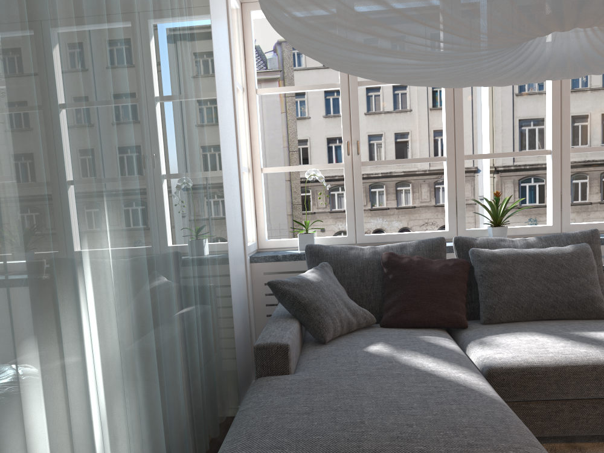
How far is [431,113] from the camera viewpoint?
56.1m

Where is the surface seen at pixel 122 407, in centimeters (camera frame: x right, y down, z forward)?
(-47, 48, 138)

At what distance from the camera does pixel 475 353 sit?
2399 millimetres

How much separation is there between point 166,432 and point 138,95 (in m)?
1.07

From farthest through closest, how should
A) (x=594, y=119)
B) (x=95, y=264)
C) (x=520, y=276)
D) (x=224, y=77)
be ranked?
(x=594, y=119), (x=224, y=77), (x=520, y=276), (x=95, y=264)

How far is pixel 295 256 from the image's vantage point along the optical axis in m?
3.41

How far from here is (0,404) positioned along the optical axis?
0.90m

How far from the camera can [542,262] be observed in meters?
2.86

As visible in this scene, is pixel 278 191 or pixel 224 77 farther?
pixel 278 191

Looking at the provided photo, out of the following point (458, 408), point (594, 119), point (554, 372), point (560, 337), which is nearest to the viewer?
point (458, 408)

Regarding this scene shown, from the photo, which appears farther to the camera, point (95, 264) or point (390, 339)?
point (390, 339)

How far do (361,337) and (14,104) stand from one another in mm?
1985

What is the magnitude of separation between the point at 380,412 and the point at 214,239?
119 cm

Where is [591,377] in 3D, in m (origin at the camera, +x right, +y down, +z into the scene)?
(1.18, 0.62, 2.13)

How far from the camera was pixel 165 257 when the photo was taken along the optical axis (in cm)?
181

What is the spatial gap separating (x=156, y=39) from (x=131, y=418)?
4.09 ft

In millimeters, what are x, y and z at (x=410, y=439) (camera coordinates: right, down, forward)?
(310, 607, 1484)

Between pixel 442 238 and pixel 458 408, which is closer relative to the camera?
pixel 458 408

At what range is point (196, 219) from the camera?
2.23 metres

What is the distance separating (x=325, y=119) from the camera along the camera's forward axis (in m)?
60.4

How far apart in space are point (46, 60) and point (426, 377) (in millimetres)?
1602

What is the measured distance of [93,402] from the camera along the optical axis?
4.02 feet

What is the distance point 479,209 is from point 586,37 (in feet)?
182
